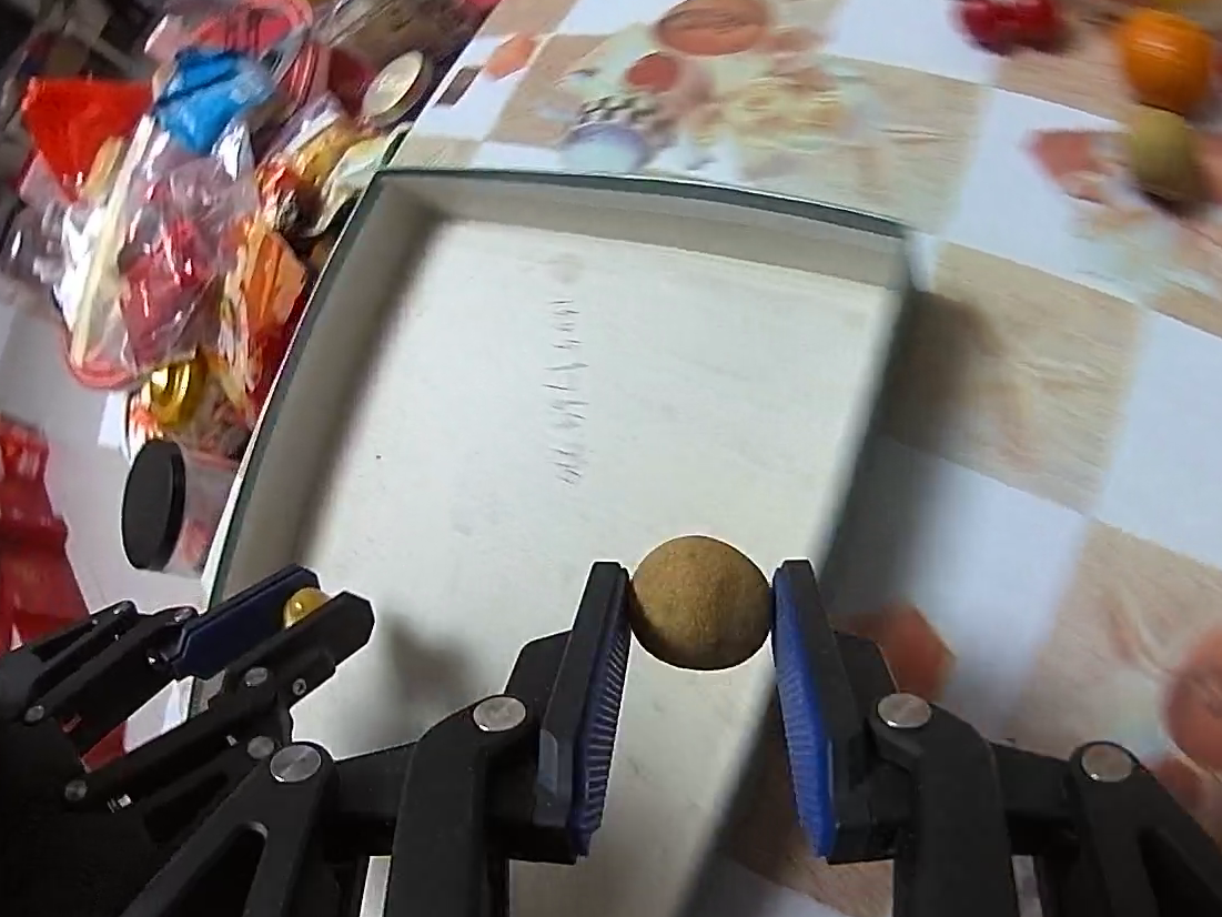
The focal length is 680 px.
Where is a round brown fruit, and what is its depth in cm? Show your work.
Location: (698, 603)
Edges: (700, 535), (700, 671)
Size in pixels = 671 - 535 = 136 px
Real size ≈ 2.4 cm
Depth = focal length × real size / size in pixels = 680 × 2.4 / 136 = 12.0 cm
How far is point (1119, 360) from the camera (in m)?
0.163
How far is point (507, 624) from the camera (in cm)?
20.0
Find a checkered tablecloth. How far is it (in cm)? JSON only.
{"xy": [1101, 365], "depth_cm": 16.5}
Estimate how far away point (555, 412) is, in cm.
21.5
